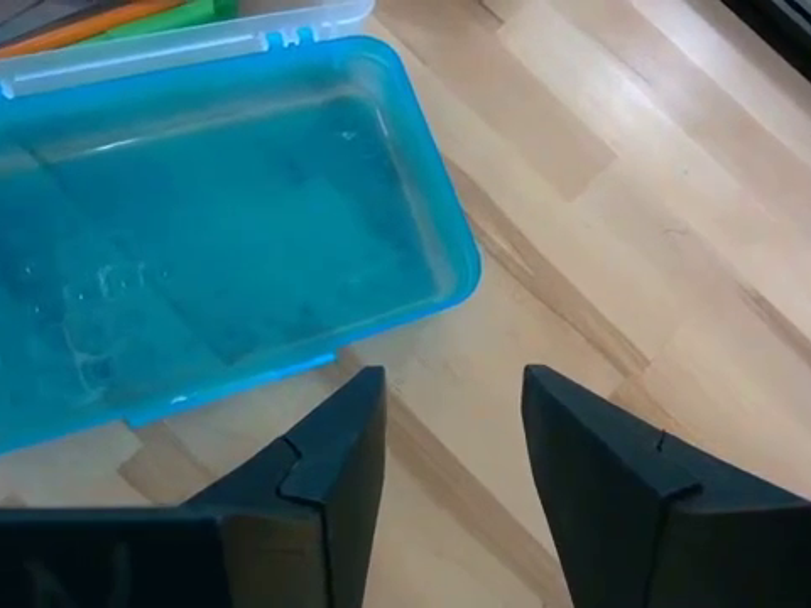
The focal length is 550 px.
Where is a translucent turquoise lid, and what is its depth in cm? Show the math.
Pixel: (166, 254)
Edges: (123, 78), (197, 403)
Size in pixels = sqrt((197 - 123)^2 + (403 - 78)^2) = 333 px
Actual size ≈ 14.0 cm
Distance from the camera = focal length * actual size / size in pixels = 550 * 14.0 / 333 = 23.1 cm
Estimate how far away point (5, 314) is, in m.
0.223
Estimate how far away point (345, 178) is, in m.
0.265
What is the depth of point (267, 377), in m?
0.215
